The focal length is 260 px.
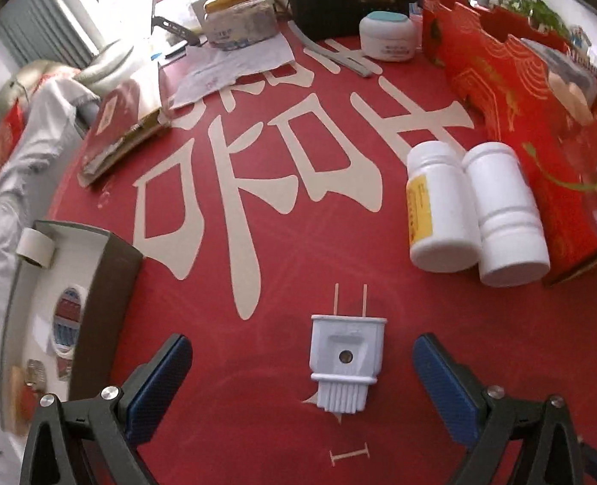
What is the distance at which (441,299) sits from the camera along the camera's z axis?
11.2cm

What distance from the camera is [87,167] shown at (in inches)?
8.38

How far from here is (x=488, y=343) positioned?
9.7cm

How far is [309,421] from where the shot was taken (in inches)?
3.93

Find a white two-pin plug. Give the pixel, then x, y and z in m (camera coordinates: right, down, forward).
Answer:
(345, 357), at (0.019, 0.045, 0.096)

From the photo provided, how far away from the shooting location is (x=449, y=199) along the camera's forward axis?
0.099 m

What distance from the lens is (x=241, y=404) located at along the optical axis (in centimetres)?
10.9

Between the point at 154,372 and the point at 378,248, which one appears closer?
the point at 154,372

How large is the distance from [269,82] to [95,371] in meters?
0.286

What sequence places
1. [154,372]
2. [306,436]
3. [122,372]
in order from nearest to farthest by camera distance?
[154,372], [306,436], [122,372]

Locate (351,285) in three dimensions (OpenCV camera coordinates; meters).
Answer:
(0.026, 0.021, 0.125)

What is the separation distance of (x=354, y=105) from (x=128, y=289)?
0.704 ft

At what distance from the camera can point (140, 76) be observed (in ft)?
1.044

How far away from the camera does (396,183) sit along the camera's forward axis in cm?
14.6

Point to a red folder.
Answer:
(116, 136)

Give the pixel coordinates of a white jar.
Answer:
(387, 34)

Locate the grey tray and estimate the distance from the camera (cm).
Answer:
(99, 307), 12.3 cm

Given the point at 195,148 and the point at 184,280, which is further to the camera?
the point at 195,148

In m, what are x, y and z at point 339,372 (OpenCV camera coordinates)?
(0.016, 0.051, 0.094)

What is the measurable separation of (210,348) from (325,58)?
11.53 inches

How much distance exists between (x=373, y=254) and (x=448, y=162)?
2.41 inches
